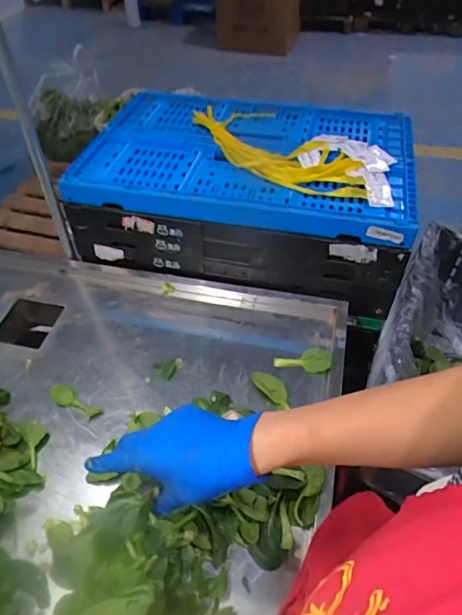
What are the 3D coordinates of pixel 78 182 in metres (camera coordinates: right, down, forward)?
(-0.250, -0.205, 0.739)

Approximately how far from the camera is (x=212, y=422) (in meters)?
0.421

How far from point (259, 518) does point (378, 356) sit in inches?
13.12

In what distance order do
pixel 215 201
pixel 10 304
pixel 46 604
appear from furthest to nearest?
1. pixel 10 304
2. pixel 215 201
3. pixel 46 604

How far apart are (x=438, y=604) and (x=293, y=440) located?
193 millimetres

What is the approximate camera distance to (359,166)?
0.724 meters

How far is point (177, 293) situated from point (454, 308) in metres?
0.605

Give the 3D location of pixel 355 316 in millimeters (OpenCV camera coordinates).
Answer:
(216, 16, 787)

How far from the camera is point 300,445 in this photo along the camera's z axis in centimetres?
38.4

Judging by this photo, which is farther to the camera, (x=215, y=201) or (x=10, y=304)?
(x=10, y=304)

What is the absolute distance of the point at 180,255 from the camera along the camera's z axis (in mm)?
786

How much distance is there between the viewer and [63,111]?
195.3cm

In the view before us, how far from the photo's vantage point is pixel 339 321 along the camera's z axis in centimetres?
77.3

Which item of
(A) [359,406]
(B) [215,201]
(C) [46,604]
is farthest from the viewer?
(B) [215,201]

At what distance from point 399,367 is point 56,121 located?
1.887 metres

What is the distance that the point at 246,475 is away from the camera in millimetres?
381

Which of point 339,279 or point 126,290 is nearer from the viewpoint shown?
point 339,279

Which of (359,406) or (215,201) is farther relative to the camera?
(215,201)

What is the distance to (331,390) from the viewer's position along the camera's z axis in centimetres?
67.5

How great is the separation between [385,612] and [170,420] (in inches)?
9.75

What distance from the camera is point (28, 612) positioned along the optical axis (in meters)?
0.495

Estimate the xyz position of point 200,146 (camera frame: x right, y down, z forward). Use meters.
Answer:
(-0.054, -0.286, 0.803)

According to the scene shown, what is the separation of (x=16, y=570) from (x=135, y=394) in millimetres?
260
